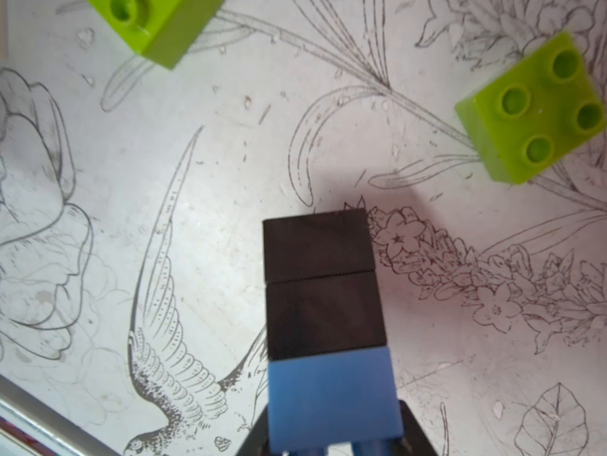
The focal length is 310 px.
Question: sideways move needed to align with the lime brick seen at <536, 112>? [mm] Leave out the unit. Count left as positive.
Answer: -62

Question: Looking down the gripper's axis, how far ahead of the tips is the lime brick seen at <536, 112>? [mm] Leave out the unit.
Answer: 41

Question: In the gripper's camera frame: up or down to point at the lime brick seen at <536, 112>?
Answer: up

